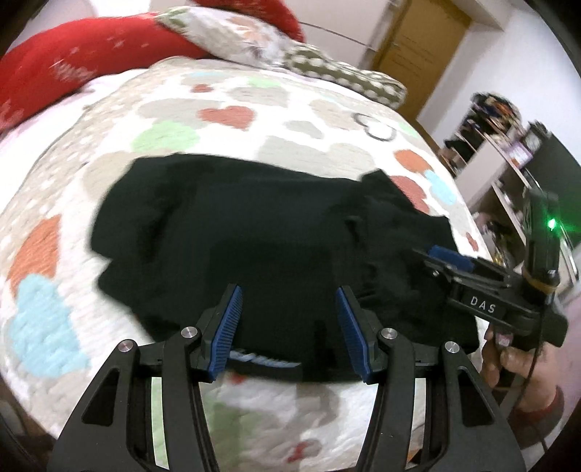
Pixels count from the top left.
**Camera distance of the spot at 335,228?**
7.6 in

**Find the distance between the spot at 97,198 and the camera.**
6.3 in

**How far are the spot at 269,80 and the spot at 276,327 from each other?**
20.4 in

